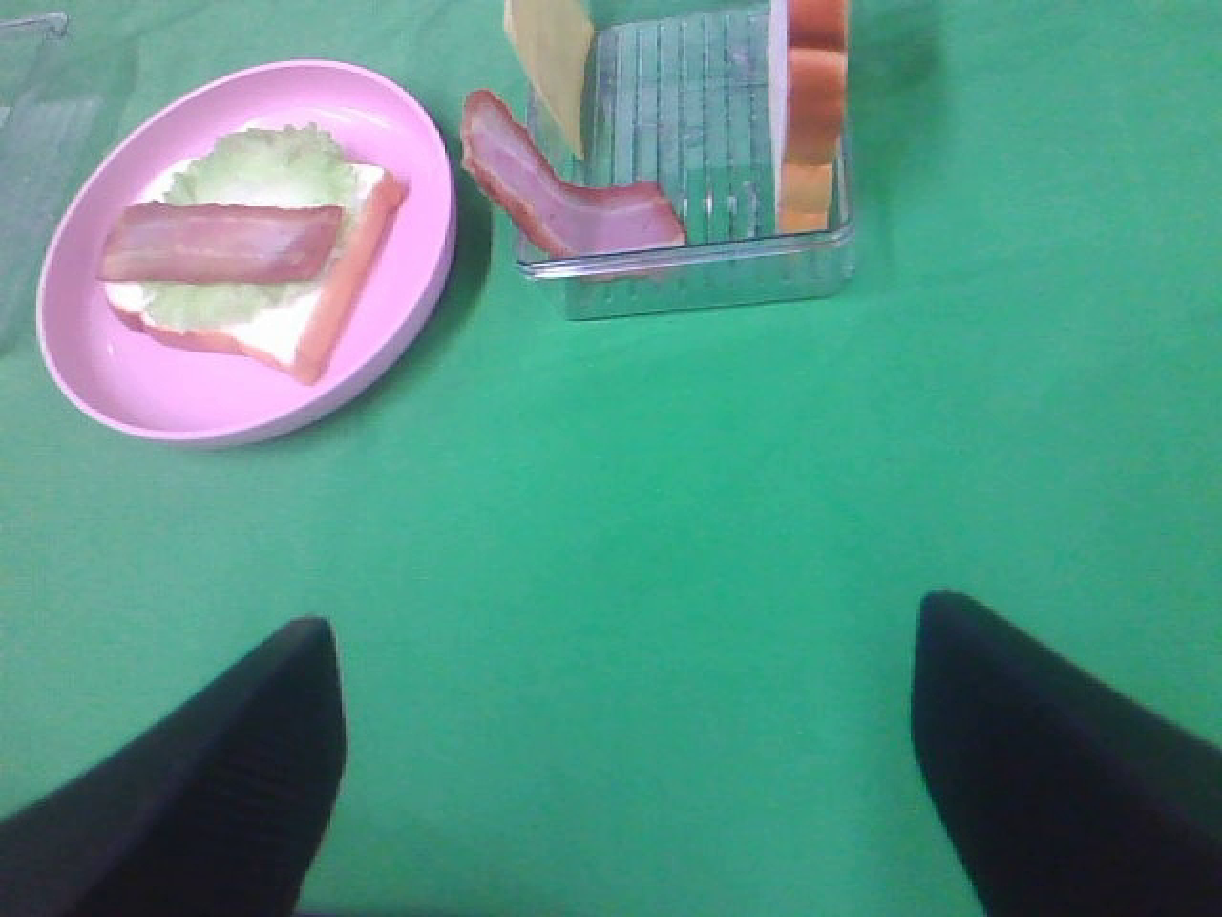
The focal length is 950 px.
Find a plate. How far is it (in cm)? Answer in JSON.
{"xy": [149, 390], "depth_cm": 43.7}
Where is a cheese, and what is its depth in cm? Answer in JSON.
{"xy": [548, 33], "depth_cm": 43.3}
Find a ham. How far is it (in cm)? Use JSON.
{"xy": [201, 243], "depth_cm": 43.0}
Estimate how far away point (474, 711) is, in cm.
35.2
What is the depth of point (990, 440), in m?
0.350
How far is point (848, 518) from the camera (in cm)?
34.9
